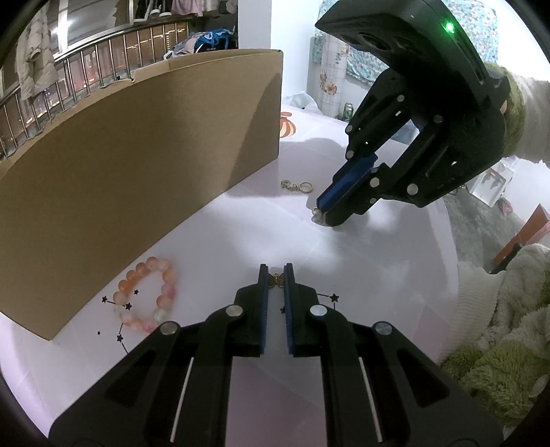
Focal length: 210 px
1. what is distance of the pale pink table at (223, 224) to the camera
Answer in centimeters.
Around 15.9 centimeters.
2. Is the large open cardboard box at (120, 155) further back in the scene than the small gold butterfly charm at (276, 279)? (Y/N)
N.
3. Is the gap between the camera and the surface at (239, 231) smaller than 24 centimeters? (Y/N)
Y.
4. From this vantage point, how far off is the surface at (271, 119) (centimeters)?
Around 17.9 centimeters.
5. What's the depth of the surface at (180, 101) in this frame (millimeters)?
Around 101 millimeters.
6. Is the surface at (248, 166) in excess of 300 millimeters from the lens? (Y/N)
N.
